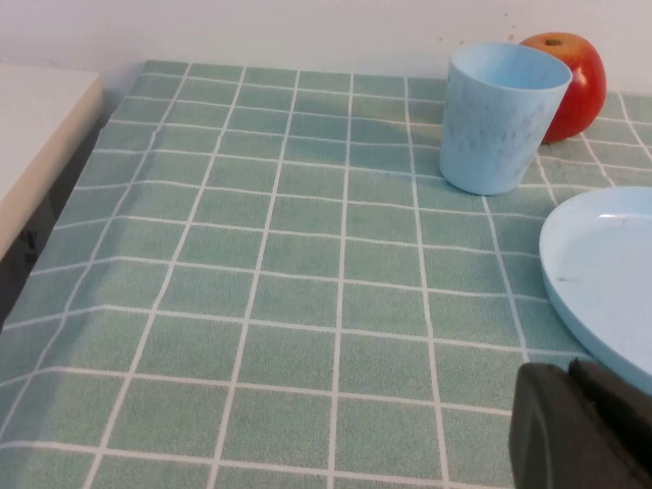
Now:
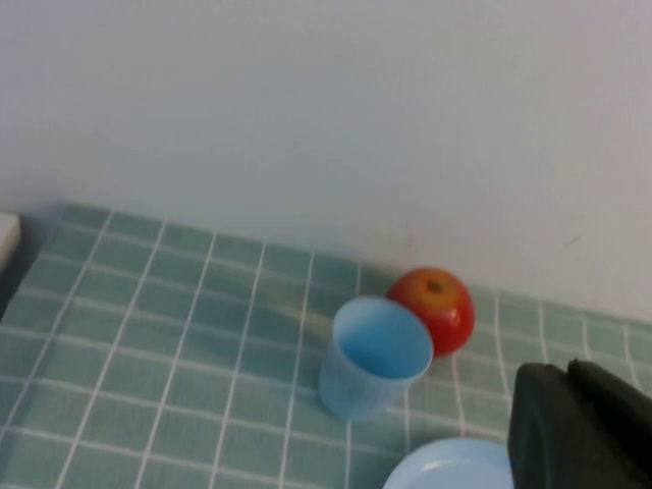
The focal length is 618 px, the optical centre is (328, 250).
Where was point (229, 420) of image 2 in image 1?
[349, 201]
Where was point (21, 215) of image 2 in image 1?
[101, 87]
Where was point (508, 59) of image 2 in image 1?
out of view
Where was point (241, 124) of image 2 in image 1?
out of view
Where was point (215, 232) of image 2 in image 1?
[298, 70]
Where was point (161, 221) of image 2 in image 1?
[241, 66]
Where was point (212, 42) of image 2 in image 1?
out of view
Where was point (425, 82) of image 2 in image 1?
out of view
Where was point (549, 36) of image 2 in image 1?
out of view
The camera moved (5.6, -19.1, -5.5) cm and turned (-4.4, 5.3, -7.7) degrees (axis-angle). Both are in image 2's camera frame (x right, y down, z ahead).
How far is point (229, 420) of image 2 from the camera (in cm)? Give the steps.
Match in image 1: (349, 201)
Lens distortion: small
With the camera's turn undone = (349, 201) rotated by (4.4, -5.3, 7.7) degrees = (302, 152)
Disparity in y = 152 − 420 = -268 px
Pixels from centre = 152 − 250 = -98 px
Depth = (focal length × move down − pixels from centre × move ahead) / disparity = (618 × (-19.1) − (-98) × (-5.5)) / (-268) = (-11803.8 − 539) / (-268) = -12342.8 / (-268) = 46.1 cm
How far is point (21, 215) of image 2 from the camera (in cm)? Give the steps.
Match in image 1: (101, 87)
Lens distortion: small
With the camera's turn undone = (101, 87) rotated by (4.4, -5.3, 7.7) degrees = (56, -7)
Disparity in y = -7 − 215 = -222 px
Pixels from centre = -7 − 250 = -257 px
Depth = (focal length × move down − pixels from centre × move ahead) / disparity = (618 × (-19.1) − (-257) × (-5.5)) / (-222) = (-11803.8 − 1413.5) / (-222) = -13217.3 / (-222) = 59.5 cm
